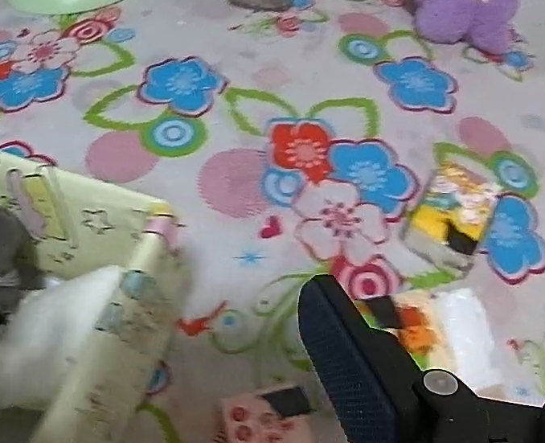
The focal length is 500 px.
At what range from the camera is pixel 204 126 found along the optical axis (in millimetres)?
374

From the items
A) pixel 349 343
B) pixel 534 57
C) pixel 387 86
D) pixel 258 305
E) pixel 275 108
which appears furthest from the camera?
pixel 534 57

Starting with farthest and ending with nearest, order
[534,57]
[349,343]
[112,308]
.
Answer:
[534,57] → [112,308] → [349,343]

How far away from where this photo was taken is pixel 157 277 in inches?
7.51

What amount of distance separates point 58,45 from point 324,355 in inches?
17.29

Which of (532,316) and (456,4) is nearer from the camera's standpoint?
(532,316)

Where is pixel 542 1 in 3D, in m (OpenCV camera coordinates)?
(0.411, -0.285, 0.589)

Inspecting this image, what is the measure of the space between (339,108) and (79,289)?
0.278 metres

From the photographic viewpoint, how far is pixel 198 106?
1.277 ft

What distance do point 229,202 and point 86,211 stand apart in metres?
0.137

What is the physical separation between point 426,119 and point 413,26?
16.6cm

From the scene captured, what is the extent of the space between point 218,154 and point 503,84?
31.9cm

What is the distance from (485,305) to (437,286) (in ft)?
0.120

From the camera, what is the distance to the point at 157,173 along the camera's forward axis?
0.338 meters

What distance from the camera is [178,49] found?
1.438ft

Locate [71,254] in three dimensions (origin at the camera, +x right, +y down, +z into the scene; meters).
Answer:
(-0.097, 0.018, 0.229)

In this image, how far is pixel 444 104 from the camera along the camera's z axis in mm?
428

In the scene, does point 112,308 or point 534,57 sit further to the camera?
point 534,57

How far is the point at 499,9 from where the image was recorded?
0.470 m

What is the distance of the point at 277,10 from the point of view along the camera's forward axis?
1.646 feet

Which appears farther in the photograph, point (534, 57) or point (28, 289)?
point (534, 57)

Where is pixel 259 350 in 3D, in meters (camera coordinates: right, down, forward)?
(-0.005, 0.071, 0.267)

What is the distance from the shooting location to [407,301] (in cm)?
26.8
